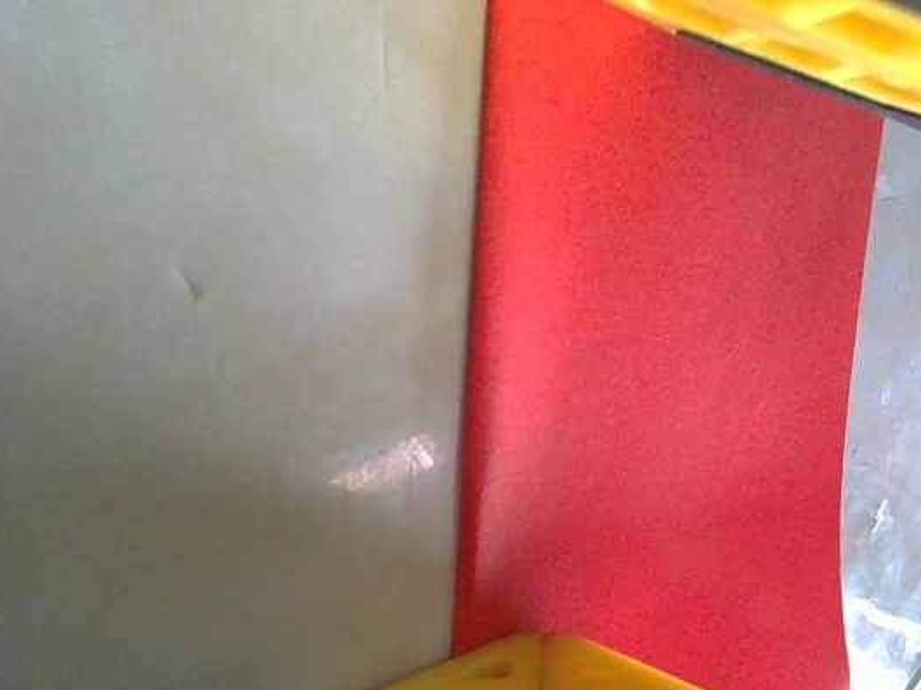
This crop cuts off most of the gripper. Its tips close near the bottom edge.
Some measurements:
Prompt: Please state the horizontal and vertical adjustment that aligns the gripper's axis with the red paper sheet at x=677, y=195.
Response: 1.8 cm to the right; 5.9 cm up

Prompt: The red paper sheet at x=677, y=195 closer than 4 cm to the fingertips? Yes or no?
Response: no

